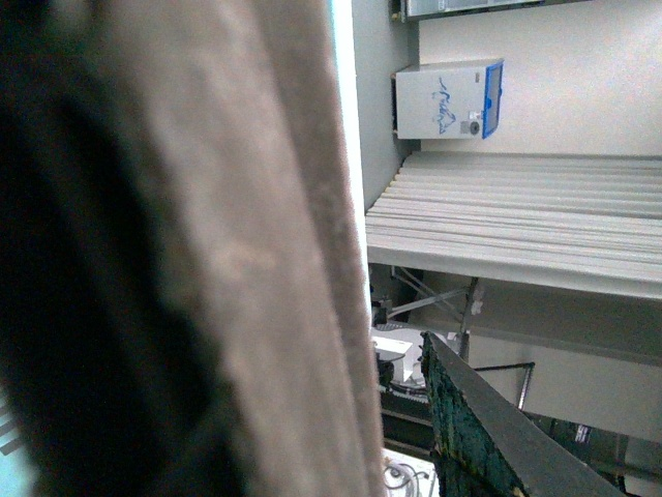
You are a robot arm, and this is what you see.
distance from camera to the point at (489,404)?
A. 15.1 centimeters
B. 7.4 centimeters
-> B.
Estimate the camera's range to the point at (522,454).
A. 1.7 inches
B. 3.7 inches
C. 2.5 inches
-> C.
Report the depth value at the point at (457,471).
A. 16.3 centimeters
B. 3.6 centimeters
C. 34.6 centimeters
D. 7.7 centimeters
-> D.
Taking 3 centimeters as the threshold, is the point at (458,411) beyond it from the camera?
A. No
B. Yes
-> B.
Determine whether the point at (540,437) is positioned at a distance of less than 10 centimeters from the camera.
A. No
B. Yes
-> B.
